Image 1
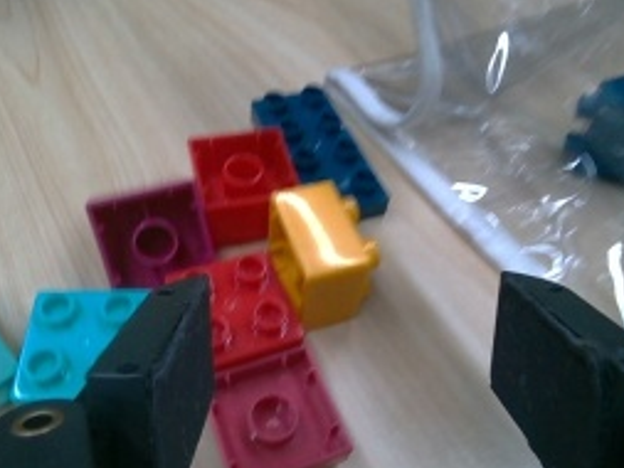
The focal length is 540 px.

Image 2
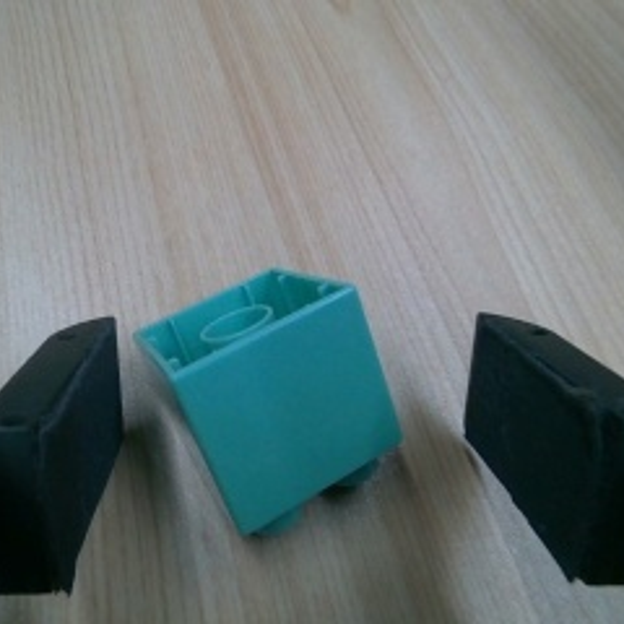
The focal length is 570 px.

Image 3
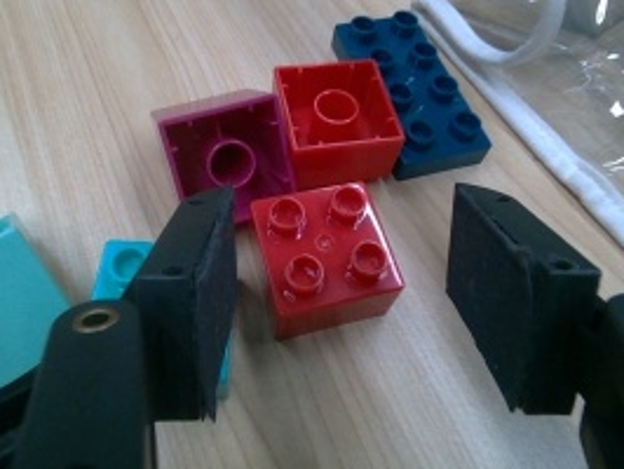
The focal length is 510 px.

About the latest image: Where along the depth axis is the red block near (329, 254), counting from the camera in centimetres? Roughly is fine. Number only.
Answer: 12
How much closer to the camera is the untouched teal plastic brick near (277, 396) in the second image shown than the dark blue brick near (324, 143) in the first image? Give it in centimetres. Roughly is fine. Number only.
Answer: 11
